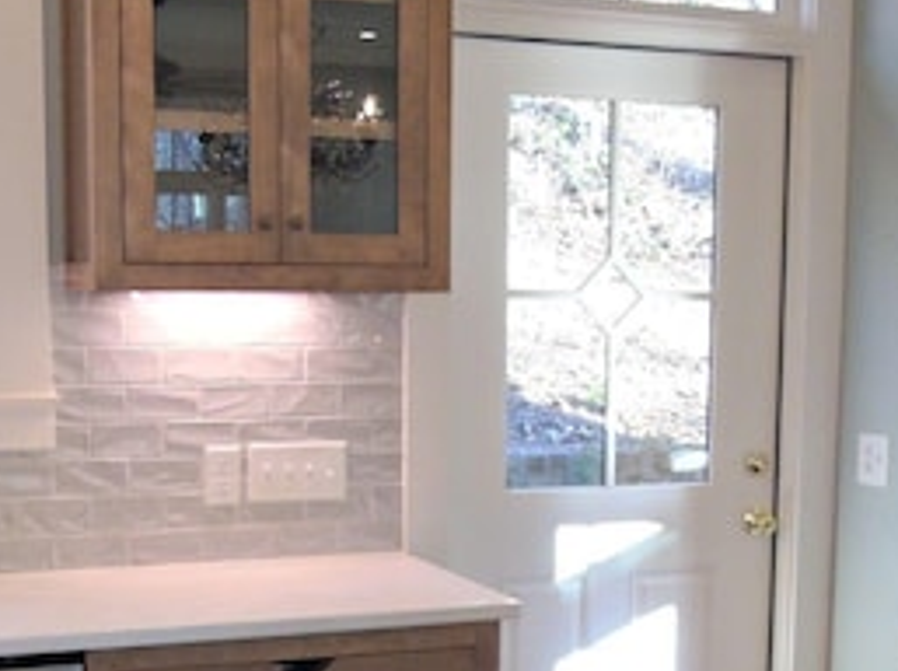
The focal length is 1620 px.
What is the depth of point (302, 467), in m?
3.23
